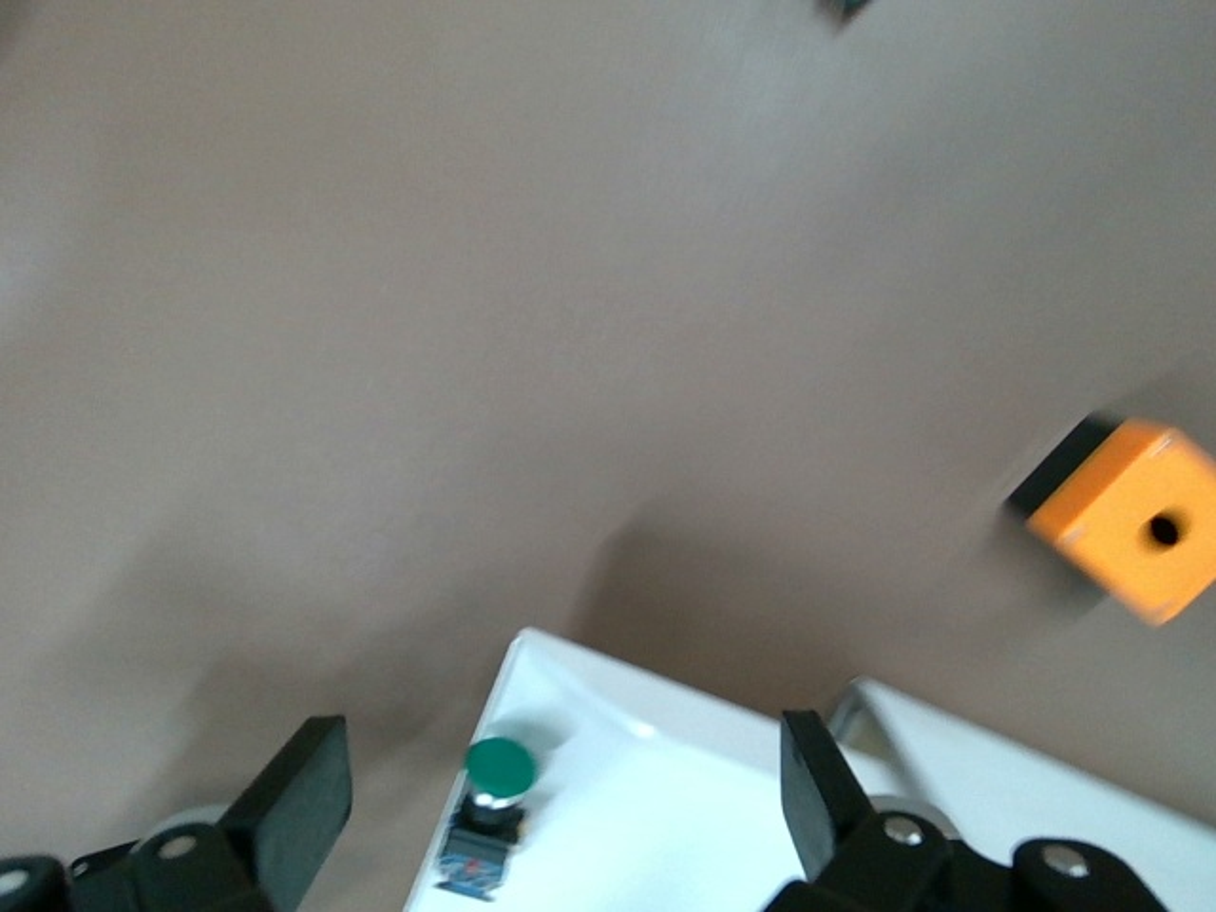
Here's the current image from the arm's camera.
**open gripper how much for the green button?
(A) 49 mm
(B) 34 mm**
B

